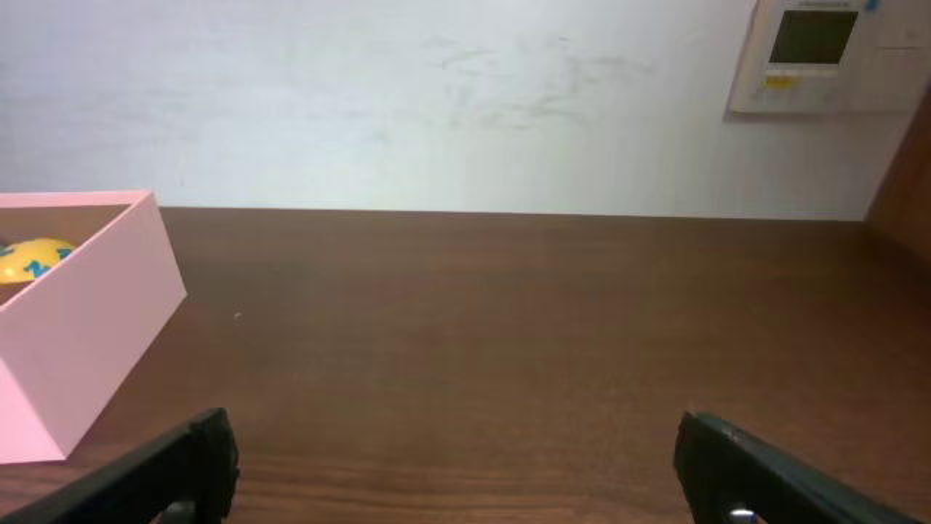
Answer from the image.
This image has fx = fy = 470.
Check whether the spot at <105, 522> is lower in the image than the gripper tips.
Yes
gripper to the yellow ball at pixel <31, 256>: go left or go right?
Left
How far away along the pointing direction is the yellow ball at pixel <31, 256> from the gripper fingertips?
Roughly 25.6 centimeters
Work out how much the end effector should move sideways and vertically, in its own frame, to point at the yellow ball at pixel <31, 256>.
33.5 centimeters to the left; 7.7 centimeters down
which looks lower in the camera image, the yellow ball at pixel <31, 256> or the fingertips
The fingertips
